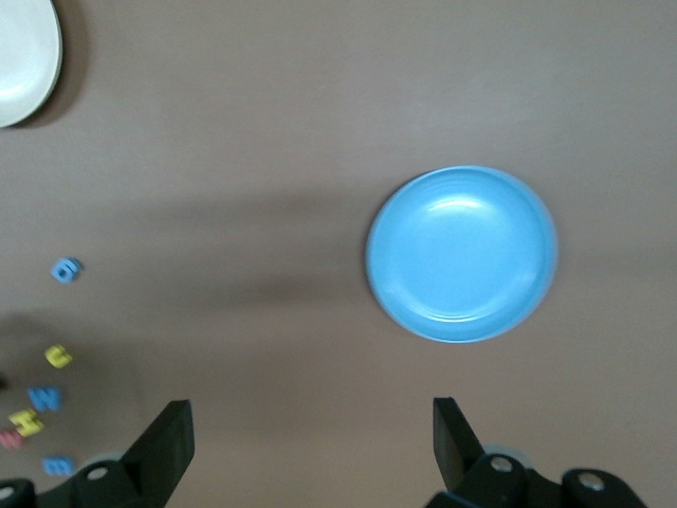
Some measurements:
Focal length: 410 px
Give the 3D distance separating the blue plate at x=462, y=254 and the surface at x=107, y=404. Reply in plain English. Close to 50.9 centimetres.
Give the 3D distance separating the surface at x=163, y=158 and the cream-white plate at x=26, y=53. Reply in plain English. Close to 18.5 centimetres.
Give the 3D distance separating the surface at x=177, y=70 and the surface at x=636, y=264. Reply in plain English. Close to 55.3 centimetres.
